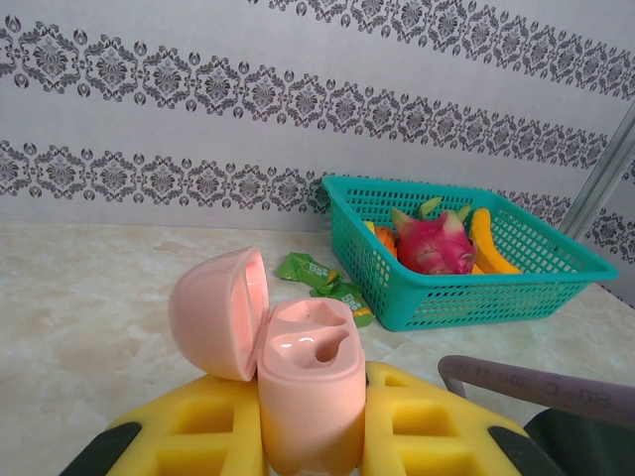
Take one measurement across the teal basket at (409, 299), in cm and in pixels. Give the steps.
Real span ~ 36.9 cm
Opposite edges: (333, 250), (616, 275)
Apparent span = sqrt((616 - 333)**2 + (275 - 250)**2) = 284 px
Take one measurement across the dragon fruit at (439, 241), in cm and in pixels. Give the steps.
Real span ~ 9.2 cm
Opposite edges: (399, 241), (470, 241)
Apparent span = 470 - 399 = 71 px
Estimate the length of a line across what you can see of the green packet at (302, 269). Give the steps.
Real span ~ 7.8 cm
Opposite edges: (283, 261), (337, 283)
Apparent span = sqrt((337 - 283)**2 + (283 - 261)**2) = 58 px
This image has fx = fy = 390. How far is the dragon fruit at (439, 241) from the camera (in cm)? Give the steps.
Depth = focal length * real span / apparent span = 390 * 9.2 / 71 = 50.5 cm
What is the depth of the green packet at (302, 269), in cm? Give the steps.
Depth = focal length * real span / apparent span = 390 * 7.8 / 58 = 52.4 cm
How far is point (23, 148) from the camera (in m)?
0.459
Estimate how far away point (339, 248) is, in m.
0.562
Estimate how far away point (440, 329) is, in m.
0.493
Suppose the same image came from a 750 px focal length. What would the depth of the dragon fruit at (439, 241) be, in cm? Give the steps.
Depth = focal length * real span / apparent span = 750 * 9.2 / 71 = 97.2 cm
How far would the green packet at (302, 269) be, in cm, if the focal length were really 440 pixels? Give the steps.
Depth = focal length * real span / apparent span = 440 * 7.8 / 58 = 59.2 cm
